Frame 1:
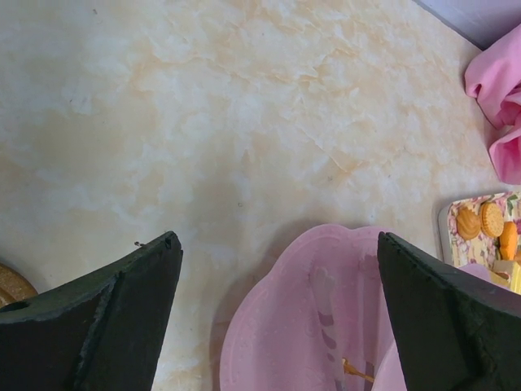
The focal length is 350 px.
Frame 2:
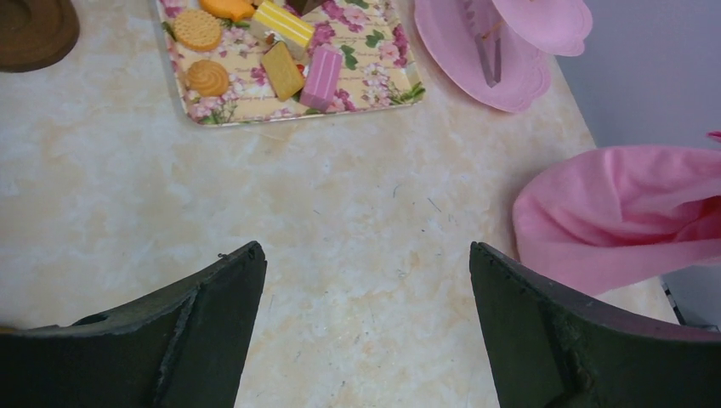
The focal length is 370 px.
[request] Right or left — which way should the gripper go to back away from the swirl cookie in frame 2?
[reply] right
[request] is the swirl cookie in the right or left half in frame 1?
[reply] right
